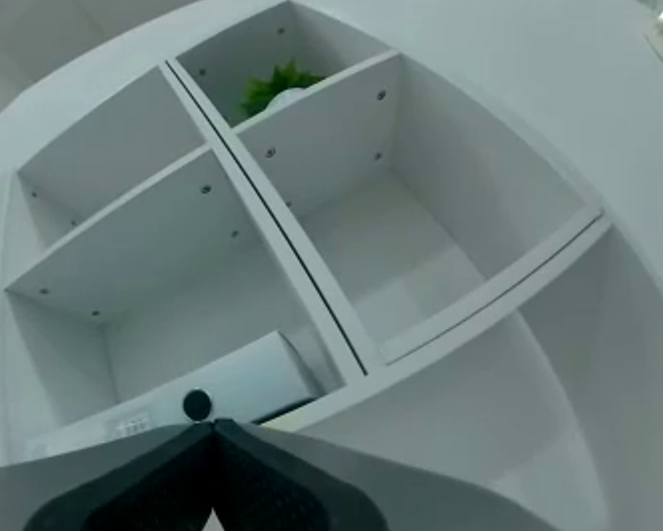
depth of the flat white box at [222, 384]
(in millimeters) Tell me briefly. Answer: Around 224 mm.
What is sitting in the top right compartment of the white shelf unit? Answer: A small green plant
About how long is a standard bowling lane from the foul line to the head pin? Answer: It is about 18 metres, or 60 feet, long.
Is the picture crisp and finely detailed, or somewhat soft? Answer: Somewhat soft
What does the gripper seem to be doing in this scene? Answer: Reaching toward an object on a shelf
